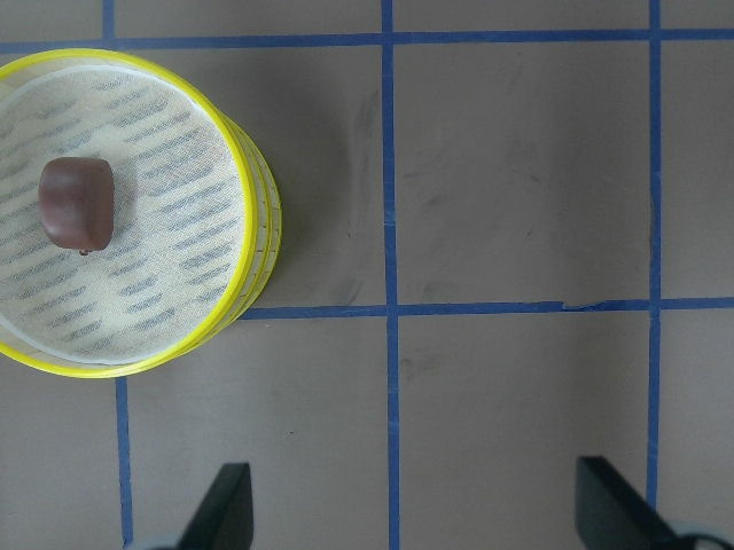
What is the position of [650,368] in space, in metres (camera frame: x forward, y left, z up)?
(0.478, -0.250, -0.088)

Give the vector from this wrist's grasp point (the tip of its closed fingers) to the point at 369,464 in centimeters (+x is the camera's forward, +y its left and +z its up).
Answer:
(32.0, 1.5, -11.5)

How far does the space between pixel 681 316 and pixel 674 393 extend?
7.0cm

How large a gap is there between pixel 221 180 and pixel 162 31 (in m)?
0.178

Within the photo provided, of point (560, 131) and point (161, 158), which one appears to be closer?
point (161, 158)

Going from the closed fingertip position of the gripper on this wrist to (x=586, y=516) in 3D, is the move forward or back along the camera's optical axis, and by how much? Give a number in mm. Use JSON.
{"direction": "back", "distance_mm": 22}

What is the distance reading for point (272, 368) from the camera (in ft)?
1.554

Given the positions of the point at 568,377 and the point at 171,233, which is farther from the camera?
the point at 568,377

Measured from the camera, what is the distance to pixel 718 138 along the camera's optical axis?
46.6 centimetres

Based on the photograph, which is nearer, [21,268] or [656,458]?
[21,268]

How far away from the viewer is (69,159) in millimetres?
355

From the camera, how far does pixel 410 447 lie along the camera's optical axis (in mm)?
479

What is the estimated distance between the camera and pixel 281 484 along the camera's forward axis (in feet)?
1.574

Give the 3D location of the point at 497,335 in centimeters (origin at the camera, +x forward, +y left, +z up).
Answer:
(47.4, -11.0, -5.7)

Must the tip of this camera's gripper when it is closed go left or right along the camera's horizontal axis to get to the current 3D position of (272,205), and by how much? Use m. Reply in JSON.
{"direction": "left", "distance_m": 0.090}

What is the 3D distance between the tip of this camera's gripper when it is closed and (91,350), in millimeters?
305

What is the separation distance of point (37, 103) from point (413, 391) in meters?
0.369

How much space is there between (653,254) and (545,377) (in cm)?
14.5

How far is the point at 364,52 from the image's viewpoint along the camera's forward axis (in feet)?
1.502

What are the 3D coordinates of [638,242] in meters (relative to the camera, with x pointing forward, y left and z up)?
(0.471, -0.235, 0.026)

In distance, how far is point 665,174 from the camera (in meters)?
0.468

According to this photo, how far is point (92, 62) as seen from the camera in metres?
0.352

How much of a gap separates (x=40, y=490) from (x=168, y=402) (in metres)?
0.144

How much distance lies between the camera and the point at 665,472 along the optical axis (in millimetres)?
484

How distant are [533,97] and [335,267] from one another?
22.8 cm
